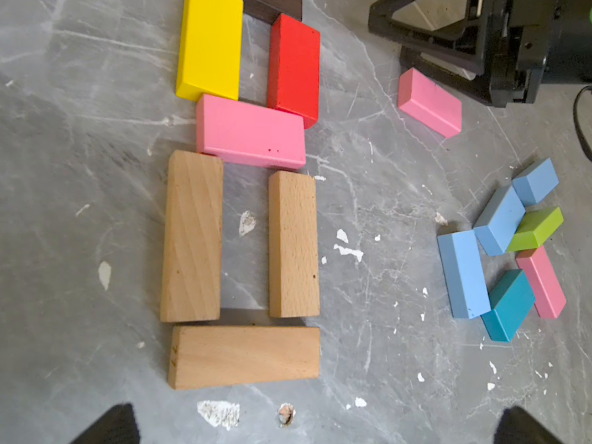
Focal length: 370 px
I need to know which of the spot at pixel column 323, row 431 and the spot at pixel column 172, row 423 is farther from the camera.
spot at pixel column 323, row 431
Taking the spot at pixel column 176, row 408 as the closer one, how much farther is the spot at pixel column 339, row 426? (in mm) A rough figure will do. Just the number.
41
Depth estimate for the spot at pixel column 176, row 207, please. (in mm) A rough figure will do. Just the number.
174
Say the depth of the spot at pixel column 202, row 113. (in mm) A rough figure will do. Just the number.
190
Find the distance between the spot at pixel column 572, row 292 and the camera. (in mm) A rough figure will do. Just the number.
380
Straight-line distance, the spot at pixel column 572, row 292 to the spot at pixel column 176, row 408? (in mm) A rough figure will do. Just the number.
404
